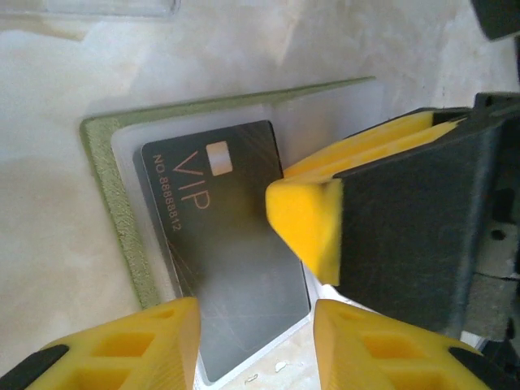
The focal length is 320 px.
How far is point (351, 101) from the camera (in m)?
0.174
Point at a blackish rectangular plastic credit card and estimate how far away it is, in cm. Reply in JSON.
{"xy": [210, 178], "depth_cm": 11.1}
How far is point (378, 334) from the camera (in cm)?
7.0
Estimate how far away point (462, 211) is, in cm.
7.6
